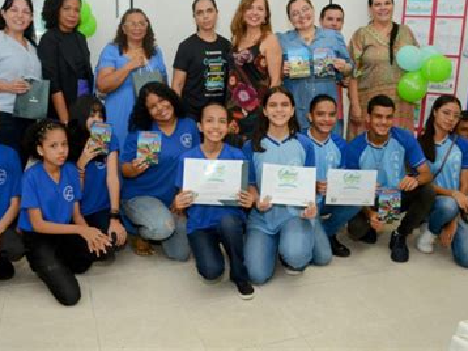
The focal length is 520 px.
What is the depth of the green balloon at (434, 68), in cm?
365.6
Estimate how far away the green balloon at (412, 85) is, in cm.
371.5
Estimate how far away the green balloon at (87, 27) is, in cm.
382.8
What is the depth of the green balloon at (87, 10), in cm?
372.1
